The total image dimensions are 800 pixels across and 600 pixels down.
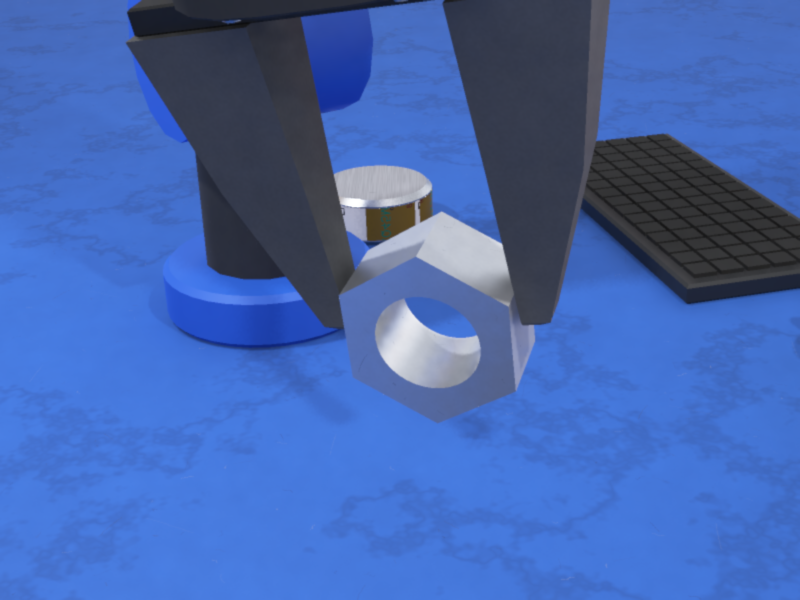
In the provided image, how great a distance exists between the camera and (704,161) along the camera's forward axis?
977mm

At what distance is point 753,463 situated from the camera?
0.605 meters

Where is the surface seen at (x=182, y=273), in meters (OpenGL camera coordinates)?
(-0.137, 0.017, -0.758)

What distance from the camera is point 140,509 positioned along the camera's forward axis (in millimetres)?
586

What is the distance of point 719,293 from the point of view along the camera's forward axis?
2.543ft

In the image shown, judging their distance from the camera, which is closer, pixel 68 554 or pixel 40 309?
pixel 68 554

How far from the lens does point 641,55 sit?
1.370 m

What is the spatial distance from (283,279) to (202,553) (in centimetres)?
23.2

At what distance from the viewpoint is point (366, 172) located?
923 mm

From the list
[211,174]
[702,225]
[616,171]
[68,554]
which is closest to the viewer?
[211,174]

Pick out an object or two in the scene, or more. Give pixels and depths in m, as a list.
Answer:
- nut (422,353): 0.281 m
- can (383,201): 0.867 m

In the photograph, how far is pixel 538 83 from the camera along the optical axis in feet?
0.735

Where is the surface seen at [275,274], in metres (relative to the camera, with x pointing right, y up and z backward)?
(-0.077, 0.016, -0.745)

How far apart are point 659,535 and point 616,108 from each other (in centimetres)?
70.0

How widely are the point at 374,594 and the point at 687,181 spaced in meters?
0.526

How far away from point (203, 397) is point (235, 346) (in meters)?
0.063

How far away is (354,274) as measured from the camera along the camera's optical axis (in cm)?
27.2

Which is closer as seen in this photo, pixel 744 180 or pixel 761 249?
pixel 761 249
